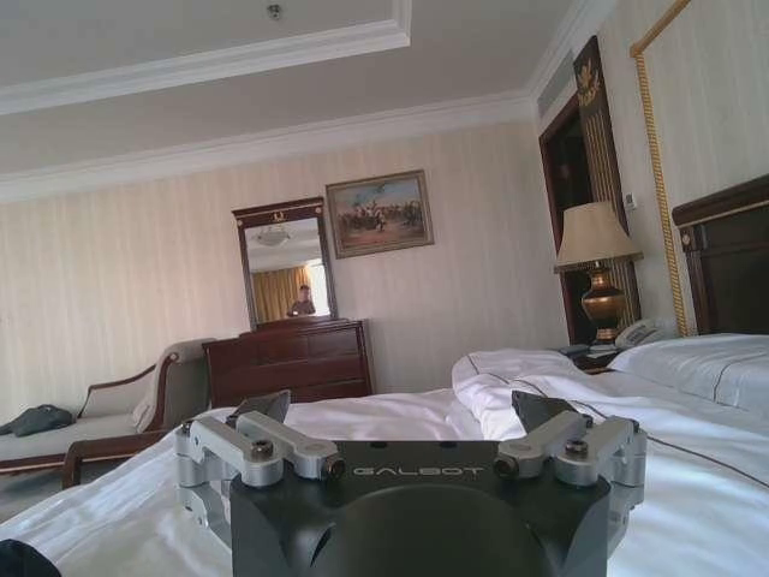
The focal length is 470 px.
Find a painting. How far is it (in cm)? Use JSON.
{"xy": [380, 213], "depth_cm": 372.1}
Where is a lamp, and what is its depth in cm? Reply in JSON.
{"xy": [594, 241], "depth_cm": 231.3}
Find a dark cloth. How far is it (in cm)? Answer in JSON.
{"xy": [46, 417], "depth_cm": 334.9}
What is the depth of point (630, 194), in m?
2.395
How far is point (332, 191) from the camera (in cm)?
374.3
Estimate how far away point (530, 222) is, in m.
3.659
